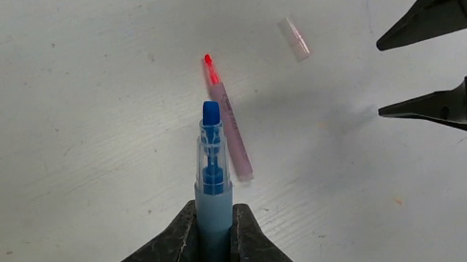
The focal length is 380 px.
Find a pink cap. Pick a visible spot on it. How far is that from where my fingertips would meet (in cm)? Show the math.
Where the fingertips would meet: pixel (219, 211), depth ≈ 14.9 cm
Pink cap: pixel (295, 39), depth ≈ 33.3 cm
Forward = object depth - fingertip depth = 33.3 - 14.9 = 18.4 cm
Right of the fingertips ≈ 6.1 cm
Down from the fingertips ≈ -13.2 cm
Total distance = √(forward² + right² + down²) = √(18.4² + 6.1² + (-13.2)²) = 23.5 cm
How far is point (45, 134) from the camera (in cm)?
25.9
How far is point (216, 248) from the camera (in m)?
0.114
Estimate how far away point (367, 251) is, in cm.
33.8
